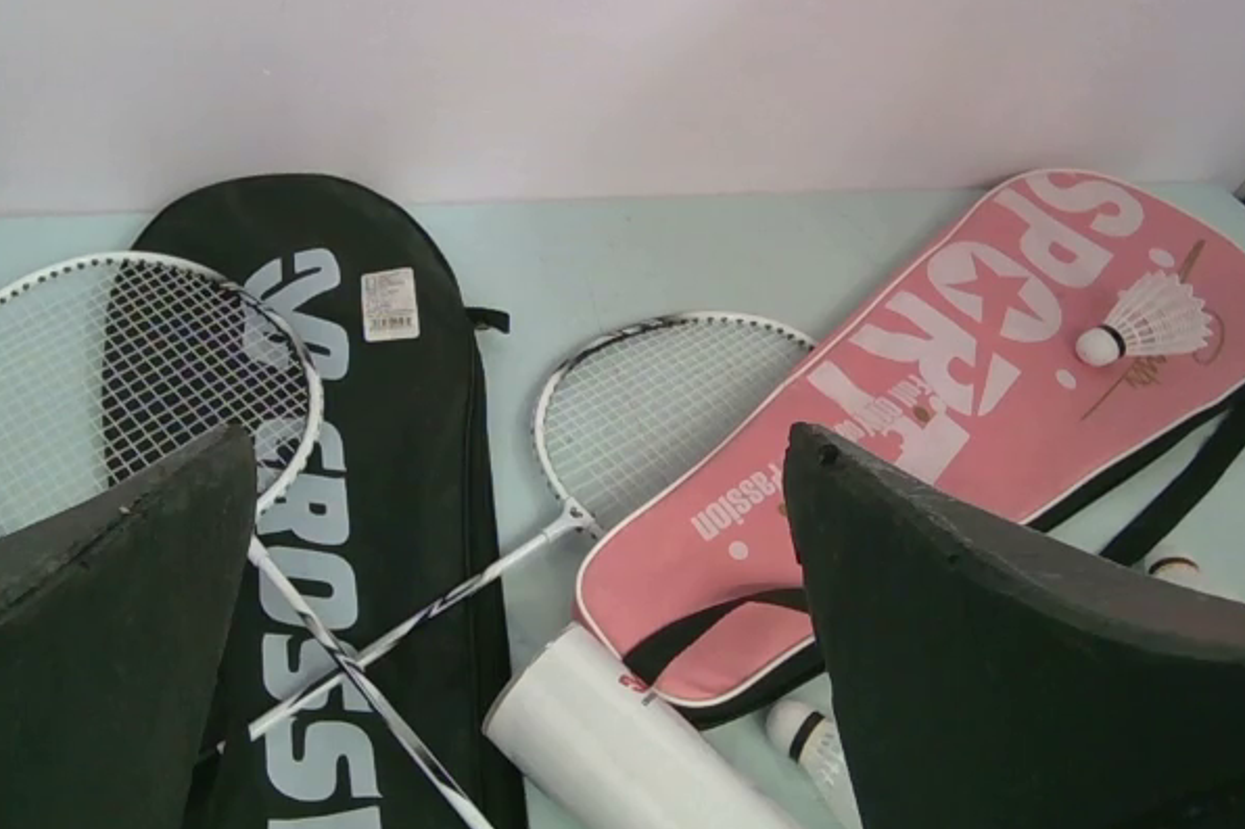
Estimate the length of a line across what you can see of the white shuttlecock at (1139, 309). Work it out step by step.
Physical size ≈ 5.4 cm
Endpoints: (1135, 283), (1146, 356)
Size in pixels = sqrt((1146 - 1135)^2 + (356 - 283)^2) = 74 px
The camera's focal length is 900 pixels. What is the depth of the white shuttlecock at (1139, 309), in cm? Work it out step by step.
Distance = focal length * physical size / size in pixels = 900 * 5.4 / 74 = 65.7 cm
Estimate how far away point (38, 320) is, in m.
0.57
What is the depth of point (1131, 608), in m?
0.07
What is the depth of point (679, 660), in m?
0.44
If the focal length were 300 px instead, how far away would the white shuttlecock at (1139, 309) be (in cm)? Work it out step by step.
Distance = focal length * physical size / size in pixels = 300 * 5.4 / 74 = 21.9 cm
